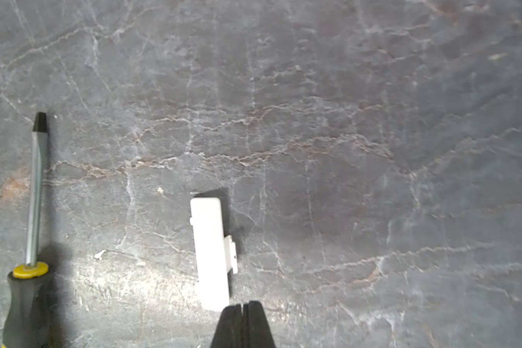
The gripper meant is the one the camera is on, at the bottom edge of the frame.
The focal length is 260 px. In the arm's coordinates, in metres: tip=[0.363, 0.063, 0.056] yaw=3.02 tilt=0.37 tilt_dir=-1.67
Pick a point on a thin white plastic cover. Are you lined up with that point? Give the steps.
Thin white plastic cover: at (215, 248)
Spot straight below the gripper: (244, 269)
Error right in the image ≈ -0.016 m
Error up in the image ≈ 0.013 m
Image right, in the arm's axes = (cos(yaw), sin(yaw)) = (cos(3.02), sin(3.02)) = (-0.993, 0.121)
Image up, in the arm's axes = (-sin(yaw), cos(yaw)) = (-0.121, -0.993)
Move = error right · image right + error up · image up = -0.016 · (-0.993, 0.121) + 0.013 · (-0.121, -0.993) = (0.014, -0.015) m
New position = tip + move = (0.363, 0.063) + (0.014, -0.015) = (0.377, 0.048) m
Distance to move = √(0.014² + (-0.015)²) = 0.021 m
Lined up (within 0.02 m)? 0.021 ≥ 0.02, so no
